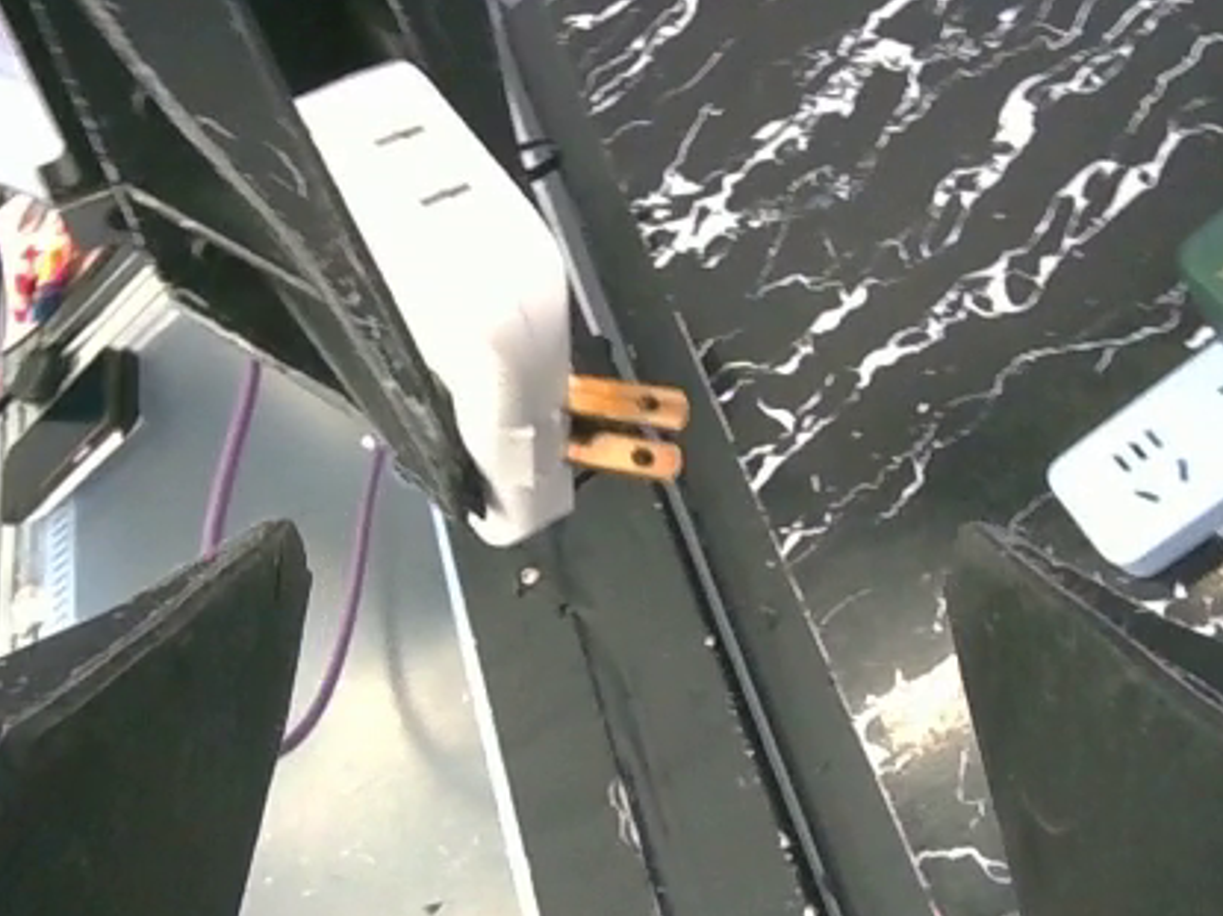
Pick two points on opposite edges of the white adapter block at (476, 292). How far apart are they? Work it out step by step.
True size ≈ 6.8 cm
Opposite edges: (381, 66), (567, 508)
Size in pixels = √((567 - 381)² + (508 - 66)²) = 480 px
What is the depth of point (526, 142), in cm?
66.2
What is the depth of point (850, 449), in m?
0.477
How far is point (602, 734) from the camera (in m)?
0.496
